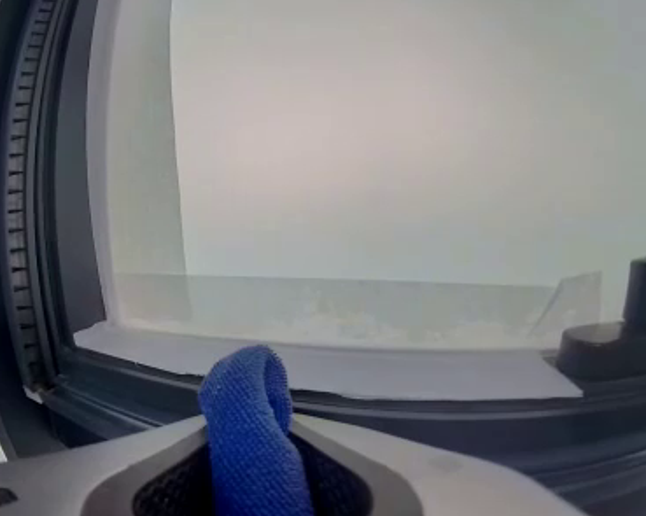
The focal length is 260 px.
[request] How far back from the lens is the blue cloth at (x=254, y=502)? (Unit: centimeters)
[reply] 5.2 cm
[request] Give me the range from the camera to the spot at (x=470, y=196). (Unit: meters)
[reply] 0.146 m
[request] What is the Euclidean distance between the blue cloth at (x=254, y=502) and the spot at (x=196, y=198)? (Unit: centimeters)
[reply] 17.5 cm
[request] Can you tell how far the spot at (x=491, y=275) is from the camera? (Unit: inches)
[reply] 5.8 in
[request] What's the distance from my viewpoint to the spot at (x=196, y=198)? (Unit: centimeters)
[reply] 16.9 cm
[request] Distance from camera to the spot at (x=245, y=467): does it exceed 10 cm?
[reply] No
